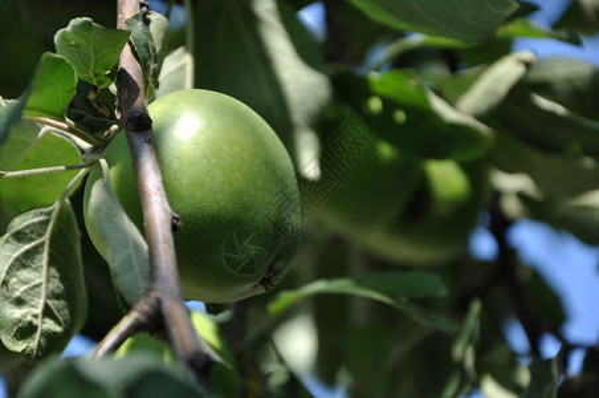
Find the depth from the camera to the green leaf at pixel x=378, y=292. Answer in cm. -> 53.9 cm
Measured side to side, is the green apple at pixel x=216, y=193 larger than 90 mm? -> nope
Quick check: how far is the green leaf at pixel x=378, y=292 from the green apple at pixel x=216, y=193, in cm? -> 16.2 cm
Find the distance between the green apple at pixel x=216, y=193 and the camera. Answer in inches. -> 15.5 in
